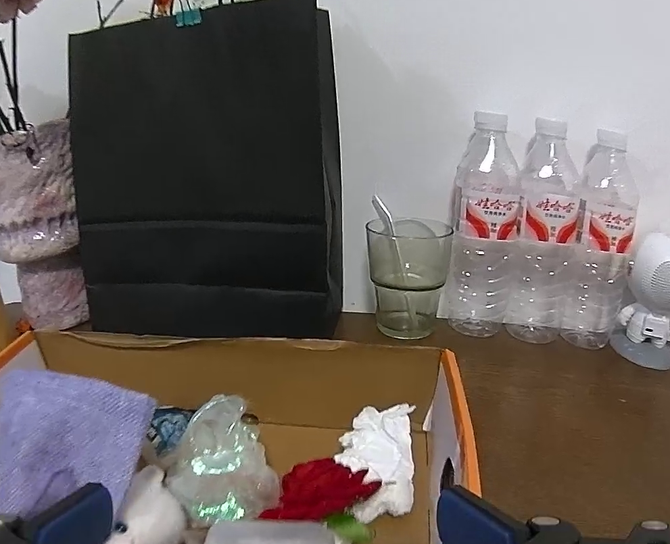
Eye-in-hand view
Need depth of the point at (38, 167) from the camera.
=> 45.6 centimeters
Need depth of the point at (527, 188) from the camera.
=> 45.8 centimeters
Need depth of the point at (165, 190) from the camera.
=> 44.2 centimeters
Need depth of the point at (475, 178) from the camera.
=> 46.0 centimeters
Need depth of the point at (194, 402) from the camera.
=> 36.4 centimeters
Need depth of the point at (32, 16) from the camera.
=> 50.0 centimeters
